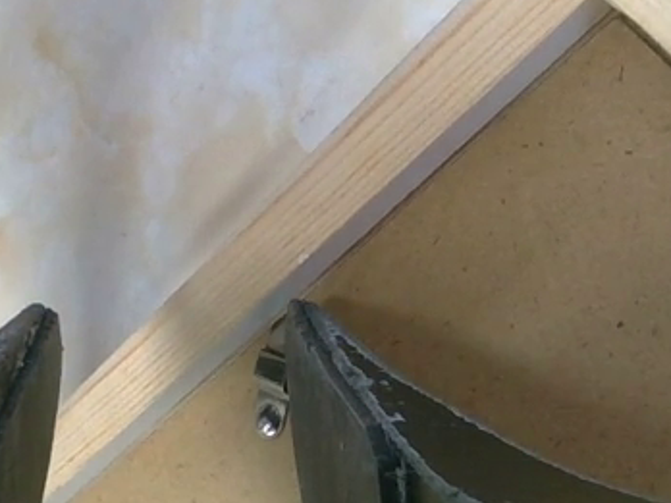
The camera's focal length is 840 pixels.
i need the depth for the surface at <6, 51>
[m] 0.238m
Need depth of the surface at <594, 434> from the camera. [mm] 127mm
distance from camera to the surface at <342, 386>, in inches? 4.2in
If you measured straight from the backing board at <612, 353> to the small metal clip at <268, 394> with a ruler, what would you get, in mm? 64mm
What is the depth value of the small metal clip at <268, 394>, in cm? 16.2cm
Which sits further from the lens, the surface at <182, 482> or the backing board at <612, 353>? the surface at <182, 482>
